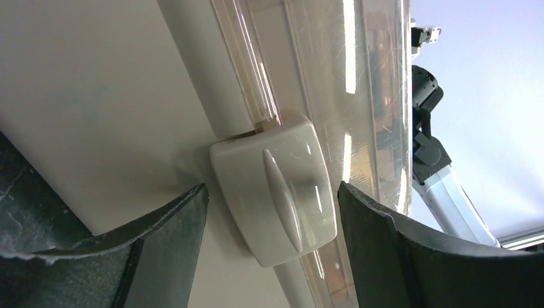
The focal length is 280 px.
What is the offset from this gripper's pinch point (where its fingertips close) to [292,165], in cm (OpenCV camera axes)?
(1.0, -1.3, -1.4)

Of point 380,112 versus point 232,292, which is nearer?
point 380,112

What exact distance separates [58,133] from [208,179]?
2.69 inches

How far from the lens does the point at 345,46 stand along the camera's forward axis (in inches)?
5.40

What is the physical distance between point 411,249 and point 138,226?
8.0 cm

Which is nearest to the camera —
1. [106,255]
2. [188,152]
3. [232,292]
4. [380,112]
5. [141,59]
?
[106,255]

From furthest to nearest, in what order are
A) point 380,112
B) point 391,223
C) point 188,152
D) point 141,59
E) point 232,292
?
point 232,292 → point 380,112 → point 188,152 → point 141,59 → point 391,223

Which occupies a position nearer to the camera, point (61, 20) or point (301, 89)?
point (61, 20)

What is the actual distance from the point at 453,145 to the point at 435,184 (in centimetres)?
35.4

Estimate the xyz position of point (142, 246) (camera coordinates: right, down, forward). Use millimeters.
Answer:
(-36, 24, 74)

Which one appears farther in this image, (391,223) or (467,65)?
(467,65)

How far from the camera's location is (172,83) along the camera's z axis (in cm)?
12.2

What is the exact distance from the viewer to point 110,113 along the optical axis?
12.1 cm

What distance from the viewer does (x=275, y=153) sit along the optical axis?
13.1 cm

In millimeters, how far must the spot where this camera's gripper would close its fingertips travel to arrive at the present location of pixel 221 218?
36

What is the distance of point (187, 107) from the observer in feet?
0.419

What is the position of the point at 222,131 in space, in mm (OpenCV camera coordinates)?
(-26, -11, 135)

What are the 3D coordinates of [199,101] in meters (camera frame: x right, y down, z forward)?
(-0.035, -0.025, 0.127)

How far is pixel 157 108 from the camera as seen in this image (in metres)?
0.125

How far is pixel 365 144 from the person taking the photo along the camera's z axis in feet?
0.546

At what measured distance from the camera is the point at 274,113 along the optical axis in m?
0.138

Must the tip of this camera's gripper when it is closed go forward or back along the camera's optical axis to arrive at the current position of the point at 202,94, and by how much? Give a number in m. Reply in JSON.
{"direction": "back", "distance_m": 0.023}

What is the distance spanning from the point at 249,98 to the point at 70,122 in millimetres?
78

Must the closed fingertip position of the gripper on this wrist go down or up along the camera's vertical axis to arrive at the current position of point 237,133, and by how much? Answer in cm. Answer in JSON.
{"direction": "up", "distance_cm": 2.9}

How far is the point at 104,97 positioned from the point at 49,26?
0.100 ft

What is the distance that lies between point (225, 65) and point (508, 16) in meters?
0.776

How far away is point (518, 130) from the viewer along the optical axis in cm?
70.7
